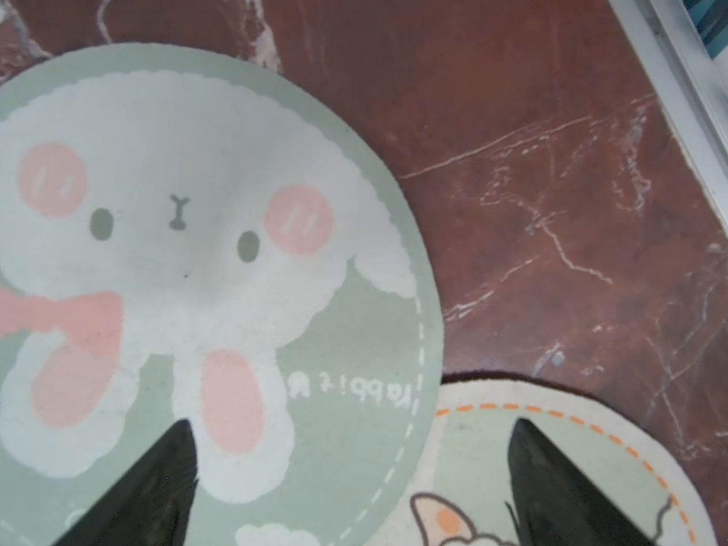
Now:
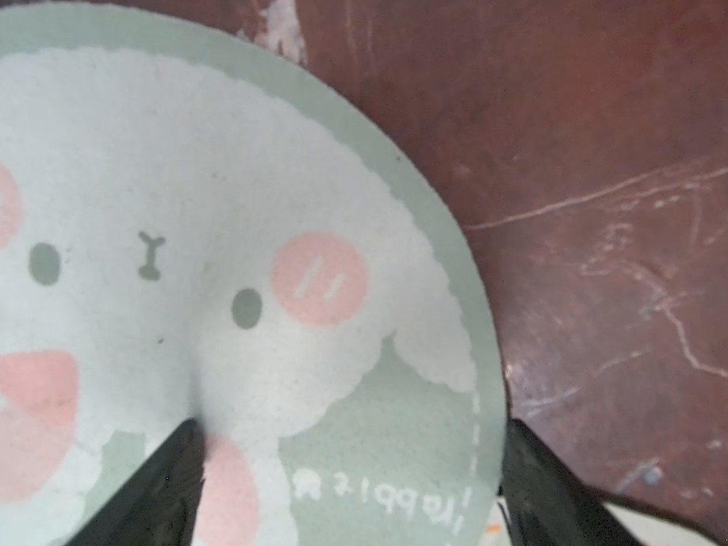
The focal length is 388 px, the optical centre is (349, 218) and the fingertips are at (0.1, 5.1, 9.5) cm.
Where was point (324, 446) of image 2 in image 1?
[310, 351]
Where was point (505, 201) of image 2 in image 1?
[422, 157]
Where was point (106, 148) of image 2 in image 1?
[148, 137]
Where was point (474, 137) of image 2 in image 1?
[397, 115]
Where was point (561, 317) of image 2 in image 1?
[472, 237]
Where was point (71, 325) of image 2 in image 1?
[118, 269]
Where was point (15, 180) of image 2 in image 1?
[83, 164]
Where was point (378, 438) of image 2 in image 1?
[349, 340]
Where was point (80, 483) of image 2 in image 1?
[122, 403]
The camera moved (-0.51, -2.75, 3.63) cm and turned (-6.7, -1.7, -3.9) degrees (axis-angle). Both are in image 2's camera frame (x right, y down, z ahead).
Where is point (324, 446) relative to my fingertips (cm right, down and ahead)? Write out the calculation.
Match in image 1: (310, 351)
Lens distortion: small
Corrected for the turn = (310, 351) rotated by (6.7, 1.7, 3.9) degrees = (316, 299)
Disparity in y = 299 − 446 = -147 px
Pixels from centre = 299 − 218 = 81 px
Depth = (focal length × move down − pixels from centre × move ahead) / disparity = (388 × (-2.75) − 81 × 3.63) / (-147) = (-1067 − 294.03) / (-147) = -1361.03 / (-147) = 9.3 cm
Right of the camera ≈ -0.6 cm
Down from the camera ≈ 5.1 cm
Offset = (right, down, depth) − fingertips = (-0.6, 5.1, 9.3) − (0.1, 5.1, 9.5) = (-0.7, 0.0, -0.2) cm
Between the fingers? yes
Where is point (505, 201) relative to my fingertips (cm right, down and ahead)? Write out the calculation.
Match in image 1: (422, 157)
Lens distortion: small
Corrected for the turn = (422, 157) rotated by (6.7, 1.7, 3.9) degrees = (442, 115)
Disparity in y = 115 − 201 = -86 px
Pixels from centre = 115 − 218 = -103 px
Depth = (focal length × move down − pixels from centre × move ahead) / disparity = (388 × (-2.75) − (-103) × 3.63) / (-86) = (-1067 − (-373.89)) / (-86) = -693.11 / (-86) = 8.1 cm
Right of the camera = (x − centre x) × depth / focal length = (505 − 349) × 8.1 / 388 = 3.3 cm
Down from the camera = (y − centre y) × depth / focal length = (201 − 218) × 8.1 / 388 = -0.4 cm
Offset = (right, down, depth) − fingertips = (3.3, -0.4, 8.1) − (0.1, 5.1, 9.5) = (3.2, -5.5, -1.4) cm
Between the fingers? no
